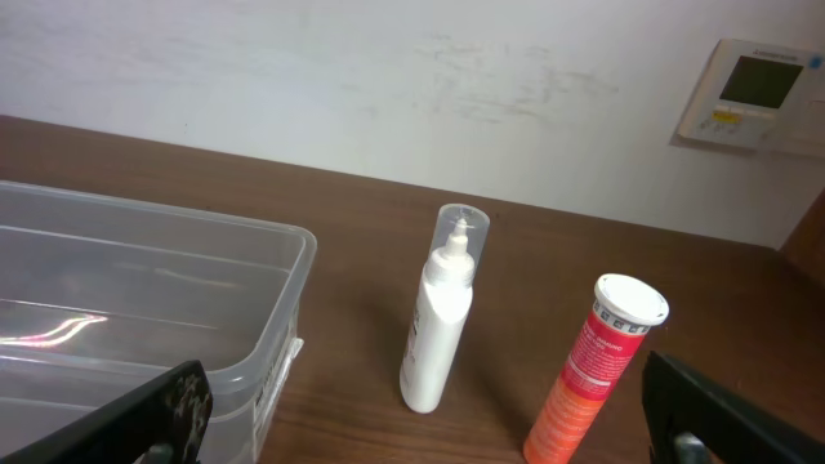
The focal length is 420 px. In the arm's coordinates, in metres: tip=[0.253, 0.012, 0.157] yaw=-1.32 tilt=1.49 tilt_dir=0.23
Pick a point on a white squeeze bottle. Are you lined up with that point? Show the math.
White squeeze bottle: at (441, 313)
Going straight down, the gripper lands: below the image
Offset right in the image ≈ 0.031 m
Offset up in the image ≈ 0.118 m
Image right, in the arm's axes = (cos(yaw), sin(yaw)) = (cos(-1.32), sin(-1.32)) = (0.248, -0.969)
Image up, in the arm's axes = (-sin(yaw), cos(yaw)) = (0.969, 0.248)
Move = offset right * image right + offset up * image up = 0.031 * (0.248, -0.969) + 0.118 * (0.969, 0.248) = (0.122, -0.001) m
New position = tip + move = (0.253, 0.012) + (0.122, -0.001) = (0.375, 0.011) m
Distance to move = sqrt(0.122^2 + (-0.001)^2) = 0.122 m
Lined up (within 0.02 m)? 0.122 >= 0.02, so no
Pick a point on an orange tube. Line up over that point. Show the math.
Orange tube: at (596, 371)
Going straight down, the gripper lands: below the image
Offset right in the image ≈ 0.110 m
Offset up in the image ≈ 0.085 m
Image right, in the arm's axes = (cos(yaw), sin(yaw)) = (cos(-1.32), sin(-1.32)) = (0.248, -0.969)
Image up, in the arm's axes = (-sin(yaw), cos(yaw)) = (0.969, 0.248)
Move = offset right * image right + offset up * image up = 0.110 * (0.248, -0.969) + 0.085 * (0.969, 0.248) = (0.110, -0.086) m
New position = tip + move = (0.253, 0.012) + (0.110, -0.086) = (0.363, -0.074) m
Distance to move = sqrt(0.110^2 + (-0.086)^2) = 0.140 m
Lined up before the move (within 0.02 m)? 0.140 >= 0.02, so no
